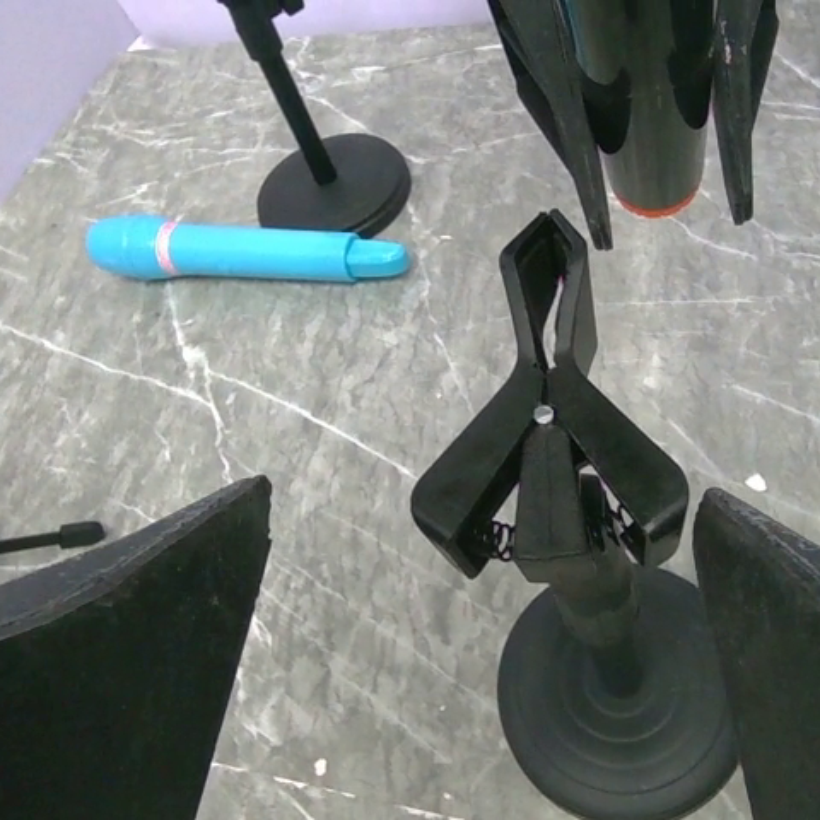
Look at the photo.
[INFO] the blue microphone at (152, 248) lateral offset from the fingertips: Left by 24 cm
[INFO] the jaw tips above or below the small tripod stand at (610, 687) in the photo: Above
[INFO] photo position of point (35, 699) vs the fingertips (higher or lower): Lower
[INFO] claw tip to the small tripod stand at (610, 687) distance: 18 cm
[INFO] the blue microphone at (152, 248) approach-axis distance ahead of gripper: 32 cm
